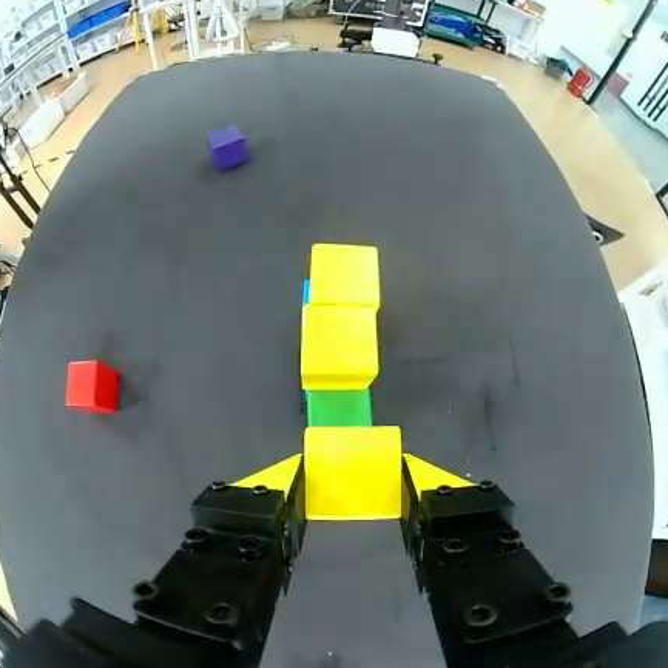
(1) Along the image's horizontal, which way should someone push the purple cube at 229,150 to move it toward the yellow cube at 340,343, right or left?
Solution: Right.
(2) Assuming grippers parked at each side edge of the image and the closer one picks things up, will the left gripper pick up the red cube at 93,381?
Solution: Yes.
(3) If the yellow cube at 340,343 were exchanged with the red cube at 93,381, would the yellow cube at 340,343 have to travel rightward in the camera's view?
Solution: No.
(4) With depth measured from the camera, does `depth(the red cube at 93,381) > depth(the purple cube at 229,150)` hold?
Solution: No.
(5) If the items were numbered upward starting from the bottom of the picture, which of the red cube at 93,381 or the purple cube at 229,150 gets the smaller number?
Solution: The red cube.
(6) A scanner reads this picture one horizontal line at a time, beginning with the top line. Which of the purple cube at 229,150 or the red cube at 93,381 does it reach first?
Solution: The purple cube.
